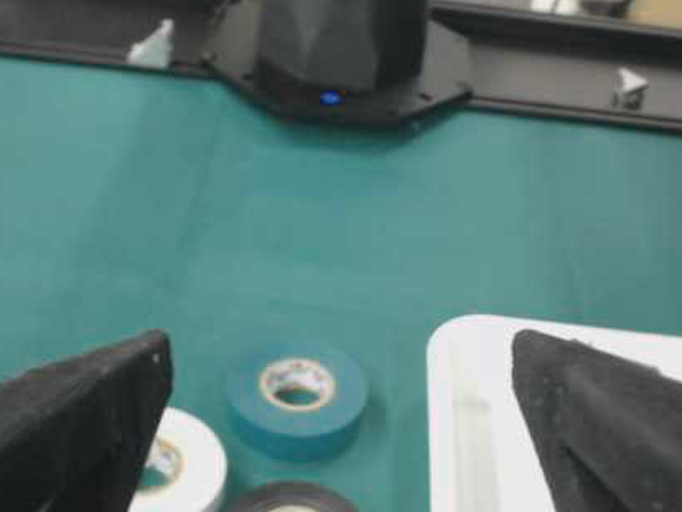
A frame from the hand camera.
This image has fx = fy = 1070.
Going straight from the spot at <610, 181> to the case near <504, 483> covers 0.304 m.
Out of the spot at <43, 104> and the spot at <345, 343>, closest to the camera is the spot at <345, 343>.
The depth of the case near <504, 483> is 0.508 m.
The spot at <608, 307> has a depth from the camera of 0.624 m.
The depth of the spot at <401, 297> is 0.606 m.
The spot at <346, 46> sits 0.746 m from the camera.
